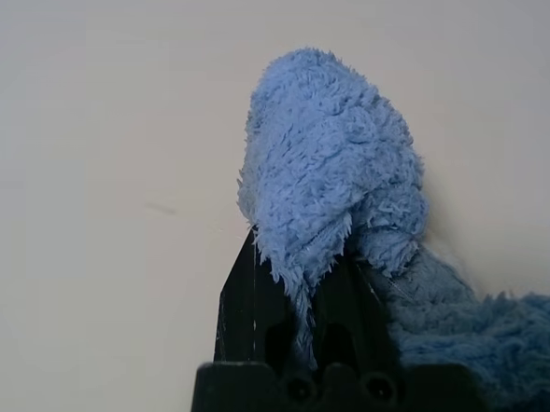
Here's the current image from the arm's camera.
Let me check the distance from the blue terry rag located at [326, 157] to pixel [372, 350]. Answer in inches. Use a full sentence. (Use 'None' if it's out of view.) As the crow flies, the blue terry rag located at [326, 157] to pixel [372, 350] is 1.7 inches.
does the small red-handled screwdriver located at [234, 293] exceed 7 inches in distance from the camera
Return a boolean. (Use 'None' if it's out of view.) None
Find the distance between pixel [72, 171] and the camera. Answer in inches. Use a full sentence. From the viewpoint of this photo, pixel [72, 171] is 7.9 inches away.
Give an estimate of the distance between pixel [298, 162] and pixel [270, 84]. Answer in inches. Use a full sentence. Pixel [298, 162] and pixel [270, 84] are 1.2 inches apart.
